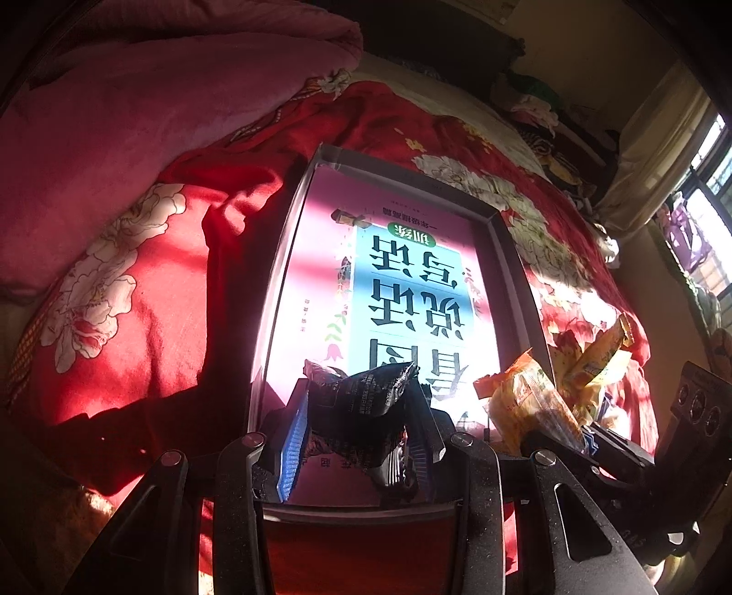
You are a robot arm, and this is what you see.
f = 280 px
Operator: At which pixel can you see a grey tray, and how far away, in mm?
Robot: (507, 256), 282 mm
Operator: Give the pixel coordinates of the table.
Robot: No table in this image
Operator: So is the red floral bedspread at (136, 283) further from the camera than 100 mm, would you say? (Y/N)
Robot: Y
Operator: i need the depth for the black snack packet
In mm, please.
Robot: 110 mm
